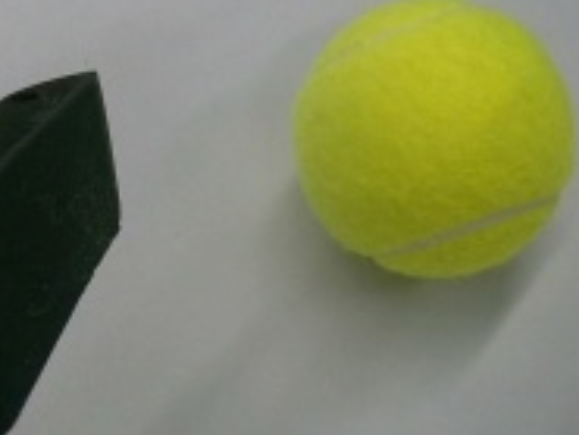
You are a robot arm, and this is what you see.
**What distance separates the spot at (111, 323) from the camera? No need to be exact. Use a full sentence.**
From the lens, the spot at (111, 323) is about 17 centimetres away.

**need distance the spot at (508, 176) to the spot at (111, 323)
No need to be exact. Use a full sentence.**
The segment joining the spot at (508, 176) and the spot at (111, 323) has a length of 10 centimetres.

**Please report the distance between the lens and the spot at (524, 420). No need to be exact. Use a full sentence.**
From where the picture was taken, the spot at (524, 420) is about 16 centimetres away.

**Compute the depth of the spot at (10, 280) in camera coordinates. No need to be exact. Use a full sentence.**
The distance from the camera to the spot at (10, 280) is 8 centimetres.

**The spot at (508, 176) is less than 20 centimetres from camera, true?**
Yes.

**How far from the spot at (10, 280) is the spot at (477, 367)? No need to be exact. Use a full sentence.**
The Euclidean distance from the spot at (477, 367) to the spot at (10, 280) measures 12 centimetres.

